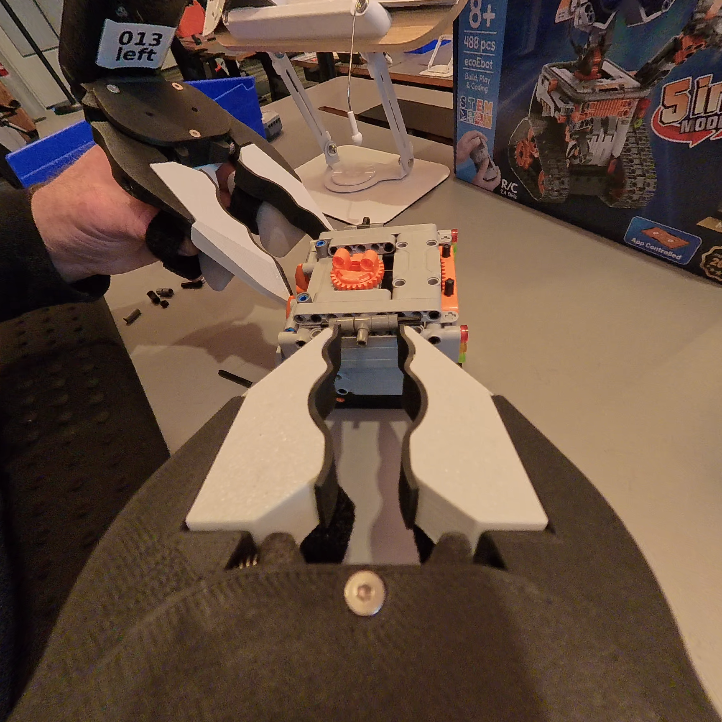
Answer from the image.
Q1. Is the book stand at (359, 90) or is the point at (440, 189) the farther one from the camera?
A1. the book stand at (359, 90)

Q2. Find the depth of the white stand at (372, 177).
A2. approx. 45.3 centimeters

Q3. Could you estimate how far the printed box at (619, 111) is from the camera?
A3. approx. 25.1 centimeters

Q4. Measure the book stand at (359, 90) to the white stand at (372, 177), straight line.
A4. approx. 45.0 centimeters

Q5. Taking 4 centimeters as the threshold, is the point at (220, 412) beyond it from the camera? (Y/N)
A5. Y

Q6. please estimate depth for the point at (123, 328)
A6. approx. 35.4 centimeters

